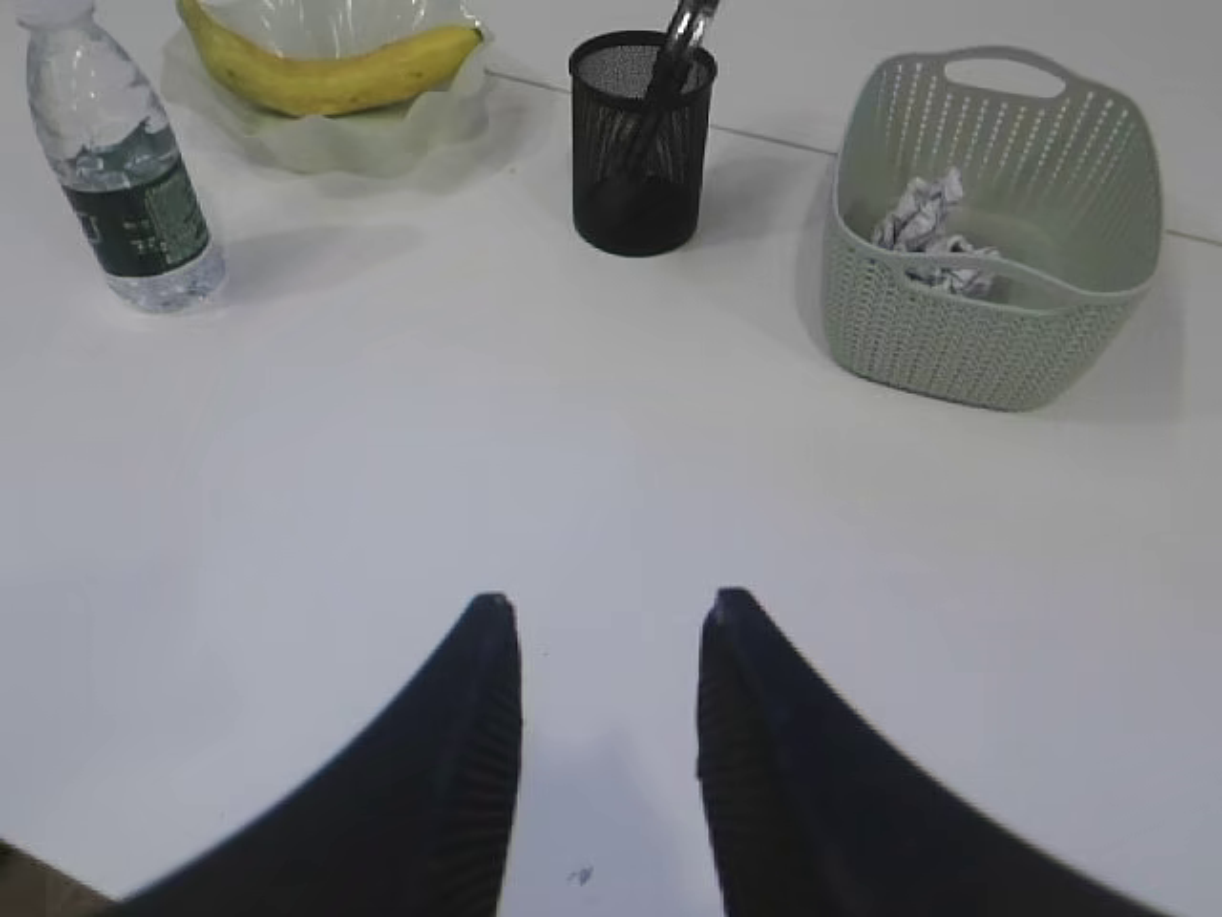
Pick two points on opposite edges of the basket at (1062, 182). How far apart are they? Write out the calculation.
True size ≈ 17.7 cm
Edges: (835, 199), (1158, 255)
Size in pixels = √((1158 − 835)² + (255 − 199)²) = 328 px
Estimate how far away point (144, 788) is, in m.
0.354
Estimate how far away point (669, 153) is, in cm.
52.3
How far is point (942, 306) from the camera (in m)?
0.433
